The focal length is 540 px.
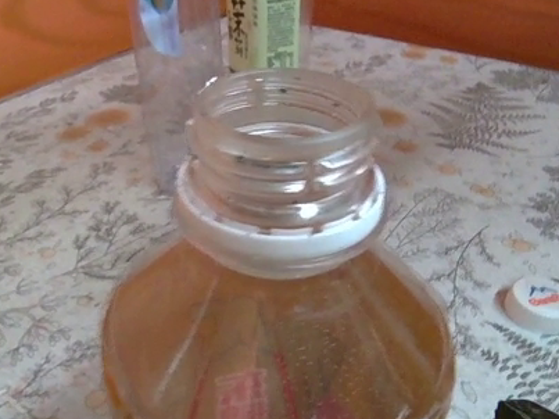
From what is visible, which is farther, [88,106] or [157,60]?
[88,106]

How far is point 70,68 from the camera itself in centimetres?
64.6

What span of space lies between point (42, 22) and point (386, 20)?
422mm

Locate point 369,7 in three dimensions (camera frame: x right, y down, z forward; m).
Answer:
(0.114, -0.259, 0.728)

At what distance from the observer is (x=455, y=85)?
1.859 ft

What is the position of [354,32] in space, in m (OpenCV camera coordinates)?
(0.098, -0.236, 0.755)

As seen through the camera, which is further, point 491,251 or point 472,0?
point 472,0

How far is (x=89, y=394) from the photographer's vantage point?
24.4 cm

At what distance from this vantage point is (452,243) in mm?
351

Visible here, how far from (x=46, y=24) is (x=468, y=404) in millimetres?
579

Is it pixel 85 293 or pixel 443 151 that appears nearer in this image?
pixel 85 293

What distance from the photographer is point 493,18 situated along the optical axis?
0.652 metres

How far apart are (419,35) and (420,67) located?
11.7 cm

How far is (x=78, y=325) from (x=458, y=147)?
0.327 metres

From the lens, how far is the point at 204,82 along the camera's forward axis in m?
0.346

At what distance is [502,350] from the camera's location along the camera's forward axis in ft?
0.915

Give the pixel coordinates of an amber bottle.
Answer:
(280, 369)

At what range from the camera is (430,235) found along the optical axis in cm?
35.9
